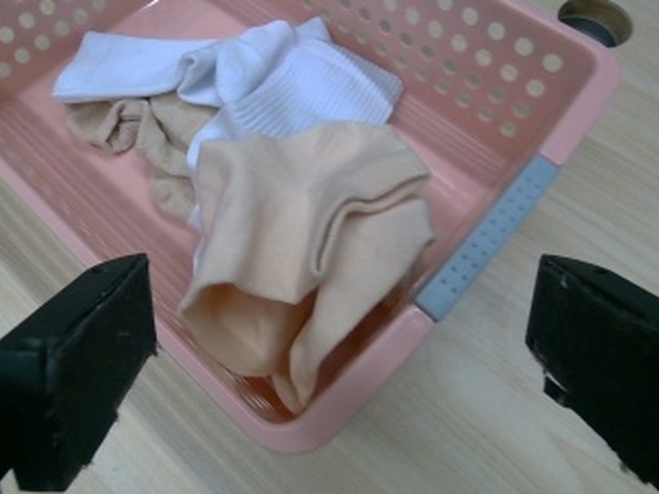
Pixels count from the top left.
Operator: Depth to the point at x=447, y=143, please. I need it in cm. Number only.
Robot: 27.1
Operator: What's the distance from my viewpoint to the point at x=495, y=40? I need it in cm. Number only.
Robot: 22.1
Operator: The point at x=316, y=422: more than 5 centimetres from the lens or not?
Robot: Yes
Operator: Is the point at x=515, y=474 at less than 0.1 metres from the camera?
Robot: No
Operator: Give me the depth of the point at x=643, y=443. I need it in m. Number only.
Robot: 0.070
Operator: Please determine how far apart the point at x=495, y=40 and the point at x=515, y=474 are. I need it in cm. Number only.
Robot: 20.4
